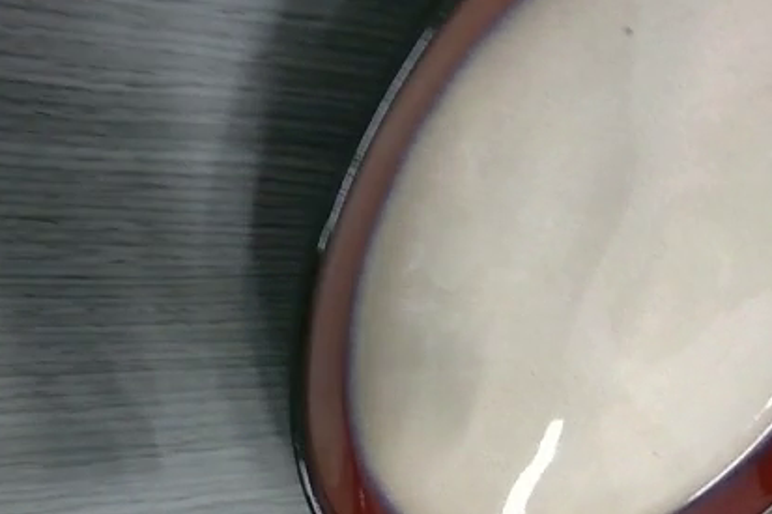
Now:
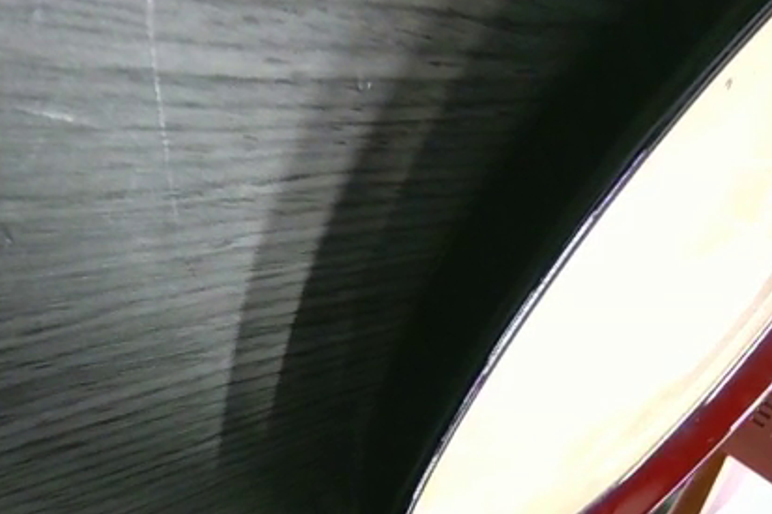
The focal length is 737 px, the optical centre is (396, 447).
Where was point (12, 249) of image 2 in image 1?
[121, 20]
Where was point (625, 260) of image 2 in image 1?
[667, 165]
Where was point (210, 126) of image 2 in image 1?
out of view
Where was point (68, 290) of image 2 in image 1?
[155, 59]
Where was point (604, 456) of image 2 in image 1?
[725, 429]
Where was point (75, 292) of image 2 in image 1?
[160, 63]
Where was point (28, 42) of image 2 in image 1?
out of view
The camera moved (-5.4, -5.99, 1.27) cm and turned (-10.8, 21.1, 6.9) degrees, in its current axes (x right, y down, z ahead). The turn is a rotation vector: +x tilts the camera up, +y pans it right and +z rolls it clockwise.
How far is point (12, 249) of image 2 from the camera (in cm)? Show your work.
Same point in image 1: (121, 20)
Lens distortion: small
With the camera's turn undone = (121, 20) rotated by (10.8, -21.1, -6.9) degrees = (-444, -292)
Shift in y = -292 - 249 = -541 px
Pixels from centre = -292 - 447 = -739 px
Depth = (focal length · move down - pixels from centre · move ahead) / shift = (737 · (-5.99) - (-739) · 1.27) / (-541) = (-4414.63 - (-938.53)) / (-541) = -3476.1 / (-541) = 6.4 cm
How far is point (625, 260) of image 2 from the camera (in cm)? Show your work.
Same point in image 1: (667, 165)
Lens distortion: small
With the camera's turn undone = (667, 165) rotated by (10.8, -21.1, -6.9) degrees = (351, -3)
Shift in x = 351 - 625 = -274 px
Pixels from centre = 351 - 396 = -45 px
Depth = (focal length · move right - pixels from centre · move ahead) / shift = (737 · (-5.4) - (-45) · 1.27) / (-274) = (-3979.8 - (-57.15)) / (-274) = -3922.65 / (-274) = 14.3 cm
